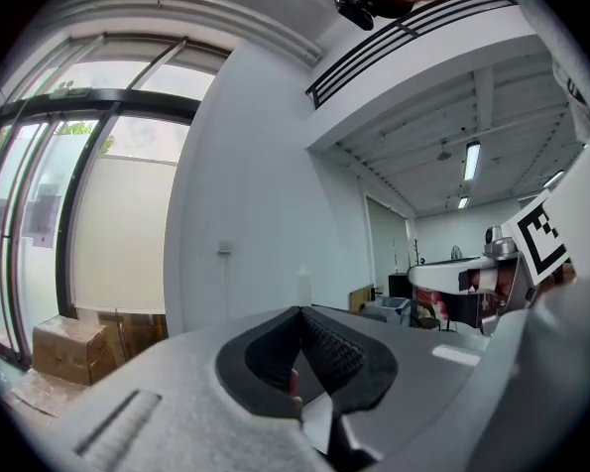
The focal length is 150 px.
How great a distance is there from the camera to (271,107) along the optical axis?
1347mm

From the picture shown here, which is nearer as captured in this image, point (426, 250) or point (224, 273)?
point (224, 273)

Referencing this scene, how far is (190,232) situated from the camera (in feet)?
2.712

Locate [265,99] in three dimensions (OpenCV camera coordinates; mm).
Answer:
(-341, -1522, 1314)

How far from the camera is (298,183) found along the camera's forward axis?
141.3 centimetres

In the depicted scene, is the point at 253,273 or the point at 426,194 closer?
the point at 253,273

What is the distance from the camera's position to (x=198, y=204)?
2.866 feet

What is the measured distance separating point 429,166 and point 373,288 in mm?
2449

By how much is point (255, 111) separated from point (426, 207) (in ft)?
19.459

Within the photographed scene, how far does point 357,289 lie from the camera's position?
1758mm

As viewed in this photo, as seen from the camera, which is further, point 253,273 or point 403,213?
point 403,213

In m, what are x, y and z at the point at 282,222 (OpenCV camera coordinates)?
(-0.107, -0.111, 1.231)

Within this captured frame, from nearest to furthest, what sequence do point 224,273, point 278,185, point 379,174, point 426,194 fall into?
point 224,273 < point 278,185 < point 379,174 < point 426,194

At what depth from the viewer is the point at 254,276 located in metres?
1.027

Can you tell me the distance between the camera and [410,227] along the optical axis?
14.062 ft

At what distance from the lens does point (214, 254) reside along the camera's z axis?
896 mm

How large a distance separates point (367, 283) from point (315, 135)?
6.568 ft

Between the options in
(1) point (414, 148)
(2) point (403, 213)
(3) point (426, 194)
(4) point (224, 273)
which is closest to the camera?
(4) point (224, 273)

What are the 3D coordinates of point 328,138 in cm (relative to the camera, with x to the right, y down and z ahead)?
(35.0, -103.2, 139.0)

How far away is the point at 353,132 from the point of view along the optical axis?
156.9cm

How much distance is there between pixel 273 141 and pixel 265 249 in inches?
40.64

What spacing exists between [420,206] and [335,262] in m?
4.882

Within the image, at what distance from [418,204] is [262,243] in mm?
5283
